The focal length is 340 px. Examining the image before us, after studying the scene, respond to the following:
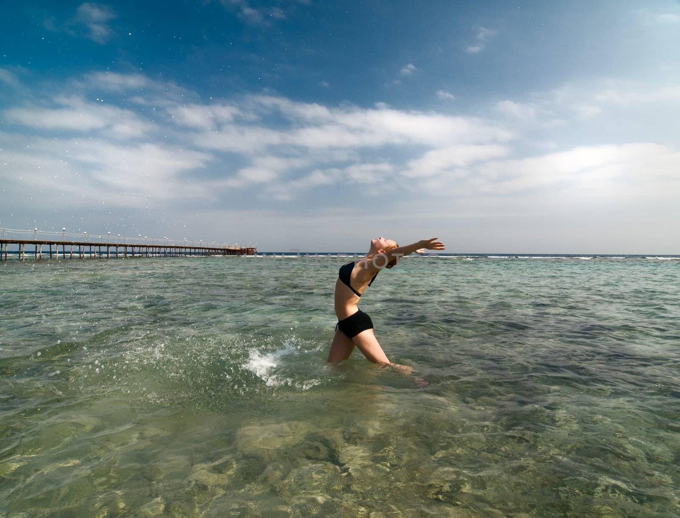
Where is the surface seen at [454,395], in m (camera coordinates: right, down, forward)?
(1.44, 1.73, 4.36)

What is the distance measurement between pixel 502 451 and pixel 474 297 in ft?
36.3

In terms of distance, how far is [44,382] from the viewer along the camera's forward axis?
15.1 ft

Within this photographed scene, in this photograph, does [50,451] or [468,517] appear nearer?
[468,517]

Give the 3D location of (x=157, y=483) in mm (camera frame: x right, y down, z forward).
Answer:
(-1364, 1676, 2566)

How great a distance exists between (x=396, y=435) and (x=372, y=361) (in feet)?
6.95

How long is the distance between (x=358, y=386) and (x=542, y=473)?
90.9 inches

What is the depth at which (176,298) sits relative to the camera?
1263cm

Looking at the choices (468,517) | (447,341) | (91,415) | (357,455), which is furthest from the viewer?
(447,341)

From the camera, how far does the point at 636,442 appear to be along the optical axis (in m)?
3.21

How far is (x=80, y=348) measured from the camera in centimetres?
624

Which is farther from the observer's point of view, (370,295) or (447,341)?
(370,295)

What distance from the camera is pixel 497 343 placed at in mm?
6844

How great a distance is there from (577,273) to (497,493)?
3242 centimetres

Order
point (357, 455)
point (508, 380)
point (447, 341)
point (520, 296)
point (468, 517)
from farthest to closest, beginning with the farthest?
point (520, 296)
point (447, 341)
point (508, 380)
point (357, 455)
point (468, 517)

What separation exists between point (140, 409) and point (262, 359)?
87.3 inches

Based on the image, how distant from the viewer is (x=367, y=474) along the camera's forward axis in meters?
2.69

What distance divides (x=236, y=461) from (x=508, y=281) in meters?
20.8

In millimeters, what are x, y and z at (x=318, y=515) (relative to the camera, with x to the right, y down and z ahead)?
(-141, 1688, 2264)

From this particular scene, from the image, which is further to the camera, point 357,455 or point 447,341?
point 447,341

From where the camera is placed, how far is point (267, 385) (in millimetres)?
4723

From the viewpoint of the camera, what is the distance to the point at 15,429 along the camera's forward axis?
3355 millimetres

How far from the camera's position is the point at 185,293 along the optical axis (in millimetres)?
14062
